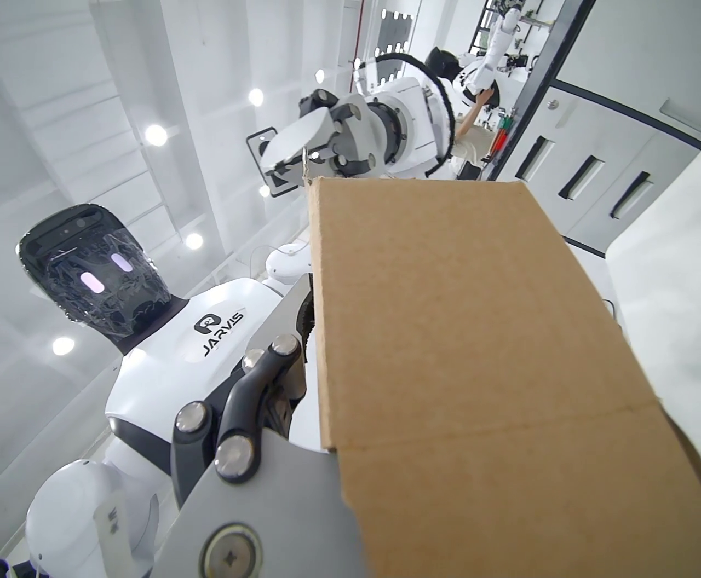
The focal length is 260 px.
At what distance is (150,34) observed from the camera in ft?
10.563

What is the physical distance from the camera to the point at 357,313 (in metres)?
0.068

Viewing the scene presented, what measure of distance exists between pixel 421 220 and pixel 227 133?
5.221 m

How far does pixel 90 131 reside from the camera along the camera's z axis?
3.171 meters

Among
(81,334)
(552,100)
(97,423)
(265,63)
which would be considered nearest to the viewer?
(552,100)

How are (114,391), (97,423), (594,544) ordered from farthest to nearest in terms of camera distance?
(97,423) → (114,391) → (594,544)

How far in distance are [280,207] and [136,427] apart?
5990 mm

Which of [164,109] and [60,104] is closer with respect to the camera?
[60,104]

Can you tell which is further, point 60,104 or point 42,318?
point 42,318

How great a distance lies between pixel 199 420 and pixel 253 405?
16 mm

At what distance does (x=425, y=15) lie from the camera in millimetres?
5159

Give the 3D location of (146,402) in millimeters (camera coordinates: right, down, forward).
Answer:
(-228, 144, 312)

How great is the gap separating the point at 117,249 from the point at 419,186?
19.68 inches

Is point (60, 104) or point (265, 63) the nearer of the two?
point (60, 104)

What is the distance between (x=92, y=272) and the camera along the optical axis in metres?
0.389

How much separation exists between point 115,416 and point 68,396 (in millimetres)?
5005

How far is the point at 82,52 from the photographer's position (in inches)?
109.12

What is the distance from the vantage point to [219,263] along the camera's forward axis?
486.4 centimetres

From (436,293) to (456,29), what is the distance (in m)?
7.691

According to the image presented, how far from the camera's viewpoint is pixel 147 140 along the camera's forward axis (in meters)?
3.716

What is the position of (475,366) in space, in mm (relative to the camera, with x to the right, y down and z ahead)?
(33, 20, 61)

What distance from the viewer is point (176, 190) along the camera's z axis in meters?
4.209

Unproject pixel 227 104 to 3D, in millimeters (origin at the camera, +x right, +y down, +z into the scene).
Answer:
(-1767, -2865, 4149)
